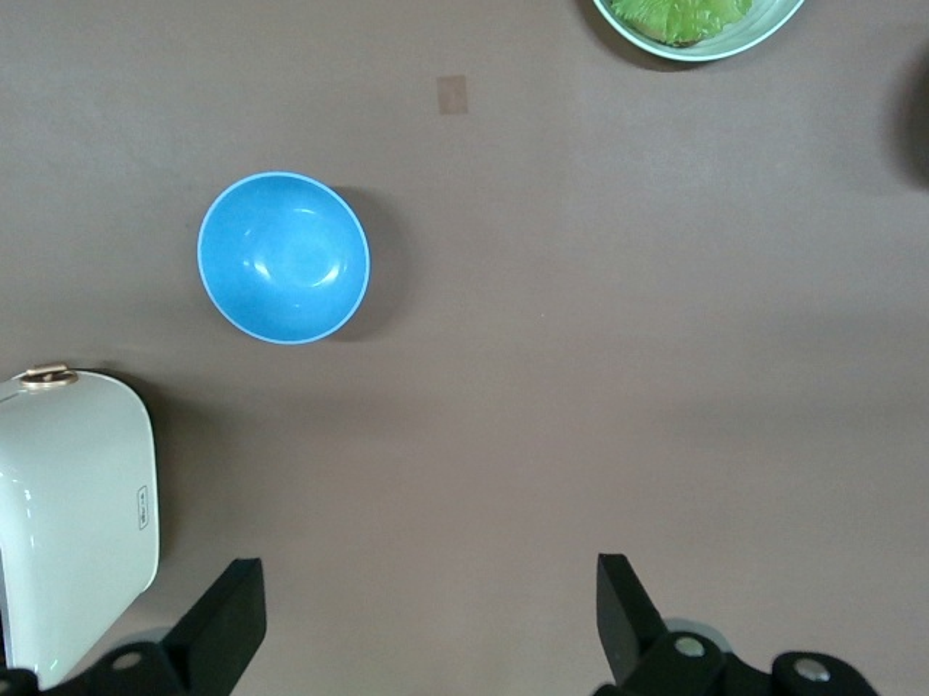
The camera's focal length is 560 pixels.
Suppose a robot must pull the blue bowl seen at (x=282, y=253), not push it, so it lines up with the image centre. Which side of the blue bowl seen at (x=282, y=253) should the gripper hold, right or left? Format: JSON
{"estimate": "right"}
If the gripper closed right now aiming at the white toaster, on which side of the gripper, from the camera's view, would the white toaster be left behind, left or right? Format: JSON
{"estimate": "left"}
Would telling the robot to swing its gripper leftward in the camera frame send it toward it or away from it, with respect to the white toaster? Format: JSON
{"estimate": "toward it"}
